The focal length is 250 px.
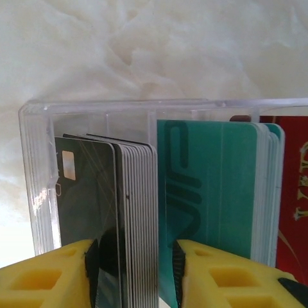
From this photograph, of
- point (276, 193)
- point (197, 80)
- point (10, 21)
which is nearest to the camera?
point (276, 193)

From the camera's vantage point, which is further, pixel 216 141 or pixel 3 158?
pixel 3 158

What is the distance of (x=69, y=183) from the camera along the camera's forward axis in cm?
10.0

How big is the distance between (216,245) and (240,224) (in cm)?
1.2

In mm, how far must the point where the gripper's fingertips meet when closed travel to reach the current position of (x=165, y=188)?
26

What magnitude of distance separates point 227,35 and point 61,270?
5.29 inches

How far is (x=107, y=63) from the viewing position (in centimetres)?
12.2

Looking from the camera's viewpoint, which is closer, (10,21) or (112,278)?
(112,278)

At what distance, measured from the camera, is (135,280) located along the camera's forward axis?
81 mm

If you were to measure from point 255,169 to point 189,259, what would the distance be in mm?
32

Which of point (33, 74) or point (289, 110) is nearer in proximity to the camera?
point (33, 74)

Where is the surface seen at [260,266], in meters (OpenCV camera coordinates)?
(0.029, 0.031, 0.070)

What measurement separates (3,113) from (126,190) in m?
0.08

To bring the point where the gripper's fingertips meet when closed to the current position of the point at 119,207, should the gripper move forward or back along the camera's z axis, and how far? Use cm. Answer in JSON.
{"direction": "back", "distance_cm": 1.7}

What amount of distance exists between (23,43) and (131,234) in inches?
3.86

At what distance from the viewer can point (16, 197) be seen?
0.397 ft

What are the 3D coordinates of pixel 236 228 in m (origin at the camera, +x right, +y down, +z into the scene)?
(0.024, 0.022, 0.075)

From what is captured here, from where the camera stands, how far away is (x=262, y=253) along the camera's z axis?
0.07 metres

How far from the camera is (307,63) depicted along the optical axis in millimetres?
153

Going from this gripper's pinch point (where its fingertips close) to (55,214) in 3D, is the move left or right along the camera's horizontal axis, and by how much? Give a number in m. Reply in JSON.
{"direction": "left", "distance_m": 0.045}

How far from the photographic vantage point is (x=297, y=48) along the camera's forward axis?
0.491 ft

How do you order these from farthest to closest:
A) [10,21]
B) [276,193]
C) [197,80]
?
[197,80], [10,21], [276,193]

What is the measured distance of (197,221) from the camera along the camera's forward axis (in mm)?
86

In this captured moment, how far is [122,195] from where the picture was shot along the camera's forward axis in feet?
0.24

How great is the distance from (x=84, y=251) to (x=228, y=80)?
11.4 cm

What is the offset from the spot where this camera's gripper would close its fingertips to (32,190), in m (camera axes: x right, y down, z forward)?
(-0.055, -0.018, 0.030)

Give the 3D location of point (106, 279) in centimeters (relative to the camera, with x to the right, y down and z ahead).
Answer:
(-1.7, 4.4, 8.6)
